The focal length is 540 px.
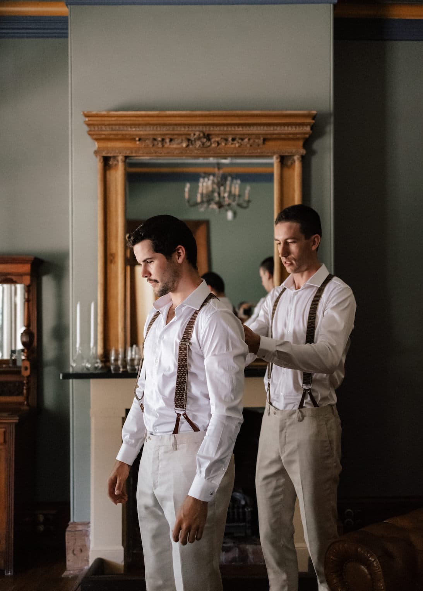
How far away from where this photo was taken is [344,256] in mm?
3582

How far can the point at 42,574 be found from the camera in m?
3.06

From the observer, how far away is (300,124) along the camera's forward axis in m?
3.13

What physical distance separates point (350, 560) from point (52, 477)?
91.8 inches

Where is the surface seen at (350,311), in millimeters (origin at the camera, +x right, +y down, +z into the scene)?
(558, 64, 2164)

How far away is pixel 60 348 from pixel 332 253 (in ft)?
6.09

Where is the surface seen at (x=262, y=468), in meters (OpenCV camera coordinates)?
(0.22, 0.73, 2.26)

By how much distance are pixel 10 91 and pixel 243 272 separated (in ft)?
6.52

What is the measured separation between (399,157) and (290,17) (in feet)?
3.76

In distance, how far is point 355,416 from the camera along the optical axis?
140 inches

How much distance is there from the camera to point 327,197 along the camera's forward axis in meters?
3.23

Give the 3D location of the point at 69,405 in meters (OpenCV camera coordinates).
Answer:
(-0.92, 0.72, 3.51)

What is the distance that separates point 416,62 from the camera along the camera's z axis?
3.61 m

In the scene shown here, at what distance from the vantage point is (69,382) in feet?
11.5

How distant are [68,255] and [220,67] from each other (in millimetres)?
1541

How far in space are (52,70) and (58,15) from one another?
0.35 metres

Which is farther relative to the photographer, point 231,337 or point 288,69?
point 288,69

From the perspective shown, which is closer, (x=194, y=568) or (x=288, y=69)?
(x=194, y=568)

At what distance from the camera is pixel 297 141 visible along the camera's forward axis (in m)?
3.18

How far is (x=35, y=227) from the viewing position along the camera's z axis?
11.9 feet
